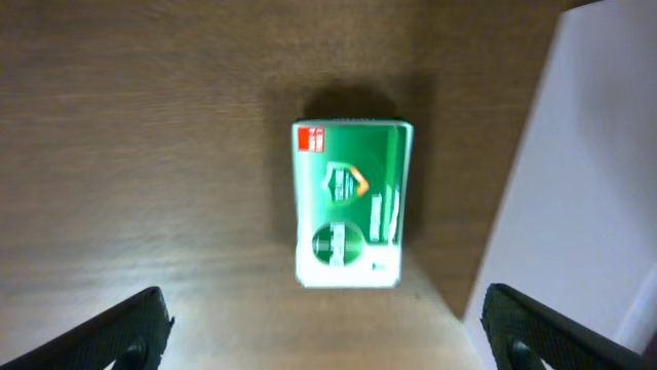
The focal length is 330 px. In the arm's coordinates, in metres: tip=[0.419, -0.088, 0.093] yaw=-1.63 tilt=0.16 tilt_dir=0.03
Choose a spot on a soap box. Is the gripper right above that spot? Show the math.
Soap box: pixel (349, 201)
Where the gripper would land: (330, 210)
Error right in the picture ≈ 0.009 m
Error up in the picture ≈ 0.006 m
Picture right, in the arm's axes = (cos(yaw), sin(yaw)) = (cos(-1.63), sin(-1.63)) = (-0.059, -0.998)
Picture up, in the arm's axes = (-sin(yaw), cos(yaw)) = (0.998, -0.059)
Move = error right × picture right + error up × picture up = 0.009 × (-0.059, -0.998) + 0.006 × (0.998, -0.059) = (0.005, -0.009) m
New position = tip + move = (0.419, -0.088) + (0.005, -0.009) = (0.424, -0.097) m
Length of the move = √(0.005² + (-0.009)²) = 0.010 m
Lined up (within 0.02 m)? 0.010 < 0.02, so yes
